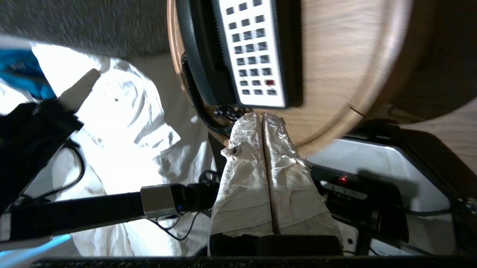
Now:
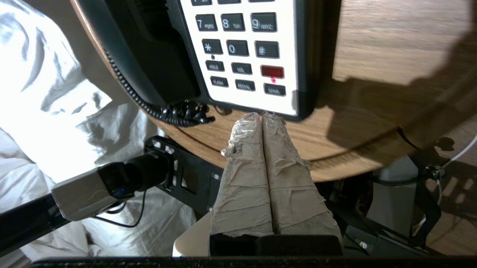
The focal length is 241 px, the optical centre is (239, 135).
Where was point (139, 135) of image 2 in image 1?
[195, 173]
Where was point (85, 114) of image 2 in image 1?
[160, 149]
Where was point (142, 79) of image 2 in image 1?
[208, 89]
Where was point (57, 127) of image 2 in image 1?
[139, 159]
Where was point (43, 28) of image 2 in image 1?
[146, 89]
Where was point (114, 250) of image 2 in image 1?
out of view
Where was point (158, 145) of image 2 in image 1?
[210, 177]
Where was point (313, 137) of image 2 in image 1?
[301, 119]
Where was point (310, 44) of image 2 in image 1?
[285, 61]
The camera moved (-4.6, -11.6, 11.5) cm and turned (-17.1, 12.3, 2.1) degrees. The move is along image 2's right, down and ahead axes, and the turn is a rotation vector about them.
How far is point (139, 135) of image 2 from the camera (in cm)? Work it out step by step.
In image 1: (195, 173)
Lens distortion: small
With the camera's turn undone = (195, 173) rotated by (17.1, -12.3, -2.1) degrees = (139, 103)
Shift in y = 103 - 135 = -32 px
Pixels from centre = 103 - 135 = -32 px
Depth = (focal length * move down - pixels from centre * move ahead) / shift = (241 * (-11.6) - (-32) * 11.5) / (-32) = (-2795.6 - (-368)) / (-32) = -2427.6 / (-32) = 75.9 cm
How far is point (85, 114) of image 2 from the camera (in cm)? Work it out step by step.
In image 1: (160, 149)
Lens distortion: small
With the camera's turn undone = (160, 149) rotated by (17.1, -12.3, -2.1) degrees = (93, 78)
Shift in y = 78 - 114 = -36 px
Pixels from centre = 78 - 135 = -57 px
Depth = (focal length * move down - pixels from centre * move ahead) / shift = (241 * (-11.6) - (-57) * 11.5) / (-36) = (-2795.6 - (-655.5)) / (-36) = -2140.1 / (-36) = 59.4 cm
